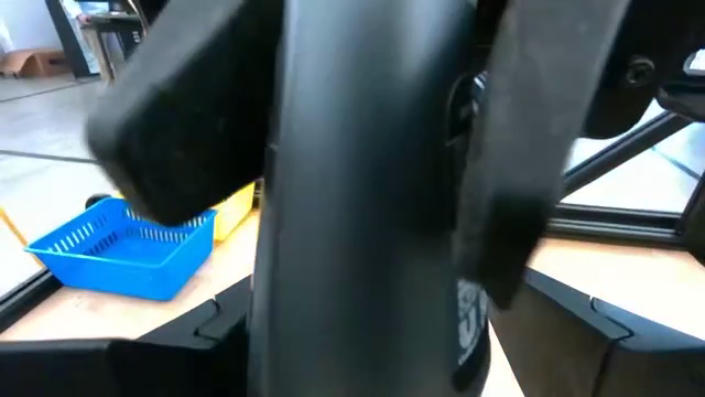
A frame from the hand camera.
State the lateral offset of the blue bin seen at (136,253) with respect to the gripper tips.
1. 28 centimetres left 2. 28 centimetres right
1
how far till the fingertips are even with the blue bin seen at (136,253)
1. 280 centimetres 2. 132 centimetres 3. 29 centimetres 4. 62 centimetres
3
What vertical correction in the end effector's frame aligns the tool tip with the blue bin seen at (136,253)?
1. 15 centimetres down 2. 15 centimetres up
1
